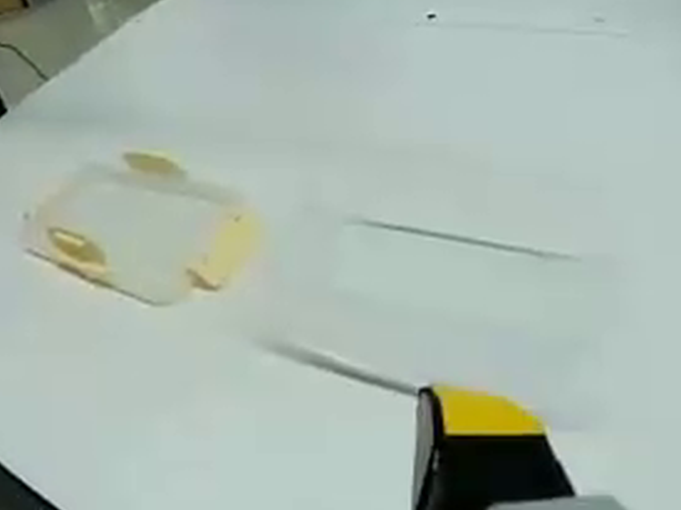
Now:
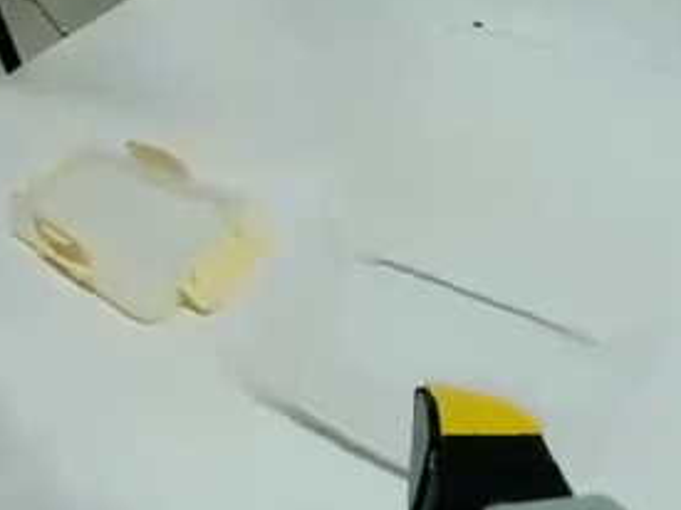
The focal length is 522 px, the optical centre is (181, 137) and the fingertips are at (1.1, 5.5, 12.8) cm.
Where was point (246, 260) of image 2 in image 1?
[248, 239]
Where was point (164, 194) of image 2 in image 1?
[165, 195]
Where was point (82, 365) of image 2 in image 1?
[106, 349]
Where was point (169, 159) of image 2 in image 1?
[165, 163]
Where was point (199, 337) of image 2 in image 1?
[212, 310]
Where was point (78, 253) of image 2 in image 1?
[93, 254]
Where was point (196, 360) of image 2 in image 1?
[211, 329]
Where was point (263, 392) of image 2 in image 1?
[277, 345]
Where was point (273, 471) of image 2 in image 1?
[295, 411]
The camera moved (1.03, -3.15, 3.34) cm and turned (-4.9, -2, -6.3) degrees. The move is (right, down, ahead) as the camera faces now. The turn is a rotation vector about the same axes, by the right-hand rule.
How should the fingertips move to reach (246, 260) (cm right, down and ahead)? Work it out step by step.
In image 1: (248, 239)
Lens distortion: small
Corrected for the turn = (248, 239) rotated by (4.9, 2, 6.3) degrees = (256, 201)
Shift in y = 201 - 260 = -59 px
Pixels from centre = 201 - 137 = 64 px
Depth = (focal length × move down - pixels from centre × move ahead) / shift = (522 × (-3.15) - 64 × 3.34) / (-59) = (-1644.3 - 213.76) / (-59) = -1858.06 / (-59) = 31.5 cm
Right of the camera ≈ 4.0 cm
Down from the camera ≈ 7.6 cm
Offset = (right, down, depth) - fingertips = (4.0, 7.6, 31.5) - (1.1, 5.5, 12.8) = (2.9, 2.1, 18.7) cm
Between the fingers? no
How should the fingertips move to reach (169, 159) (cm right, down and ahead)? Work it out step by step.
In image 1: (165, 163)
Lens distortion: small
Corrected for the turn = (165, 163) rotated by (4.9, 2, 6.3) degrees = (183, 118)
Shift in y = 118 - 159 = -41 px
Pixels from centre = 118 - 137 = -19 px
Depth = (focal length × move down - pixels from centre × move ahead) / shift = (522 × (-3.15) - (-19) × 3.34) / (-41) = (-1644.3 - (-63.46)) / (-41) = -1580.84 / (-41) = 38.6 cm
Right of the camera = (x - centre x) × depth / focal length = (169 - 181) × 38.6 / 522 = -0.9 cm
Down from the camera = (y - centre y) × depth / focal length = (159 - 137) × 38.6 / 522 = 1.6 cm
Offset = (right, down, depth) - fingertips = (-0.9, 1.6, 38.6) - (1.1, 5.5, 12.8) = (-2.0, -3.9, 25.8) cm
Between the fingers? no
